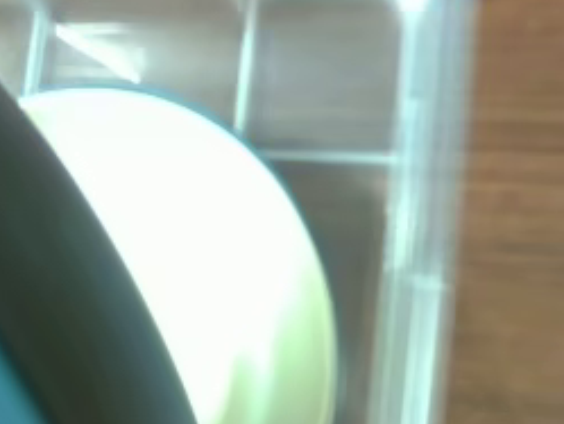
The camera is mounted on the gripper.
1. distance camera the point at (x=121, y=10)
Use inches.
approx. 13.2 inches
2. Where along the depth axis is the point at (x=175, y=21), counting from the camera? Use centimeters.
approx. 33.4 centimeters
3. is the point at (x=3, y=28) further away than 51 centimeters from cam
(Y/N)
N
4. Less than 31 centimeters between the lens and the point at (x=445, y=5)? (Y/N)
Y
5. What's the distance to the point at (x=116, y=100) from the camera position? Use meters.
approx. 0.278 meters
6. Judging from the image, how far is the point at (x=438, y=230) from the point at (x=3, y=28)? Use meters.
approx. 0.261 meters
